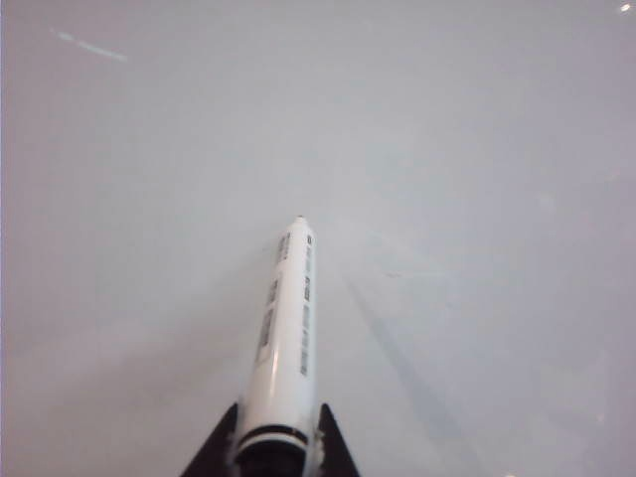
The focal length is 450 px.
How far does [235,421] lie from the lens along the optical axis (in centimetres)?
9.1

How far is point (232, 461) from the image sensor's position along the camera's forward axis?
0.280 feet

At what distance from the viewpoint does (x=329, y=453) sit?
0.08m

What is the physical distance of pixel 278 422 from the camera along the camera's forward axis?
3.58 inches

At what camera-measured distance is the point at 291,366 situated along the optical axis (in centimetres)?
10.7

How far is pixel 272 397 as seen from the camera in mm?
97

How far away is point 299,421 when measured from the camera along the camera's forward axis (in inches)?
3.67

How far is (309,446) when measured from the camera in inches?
3.49
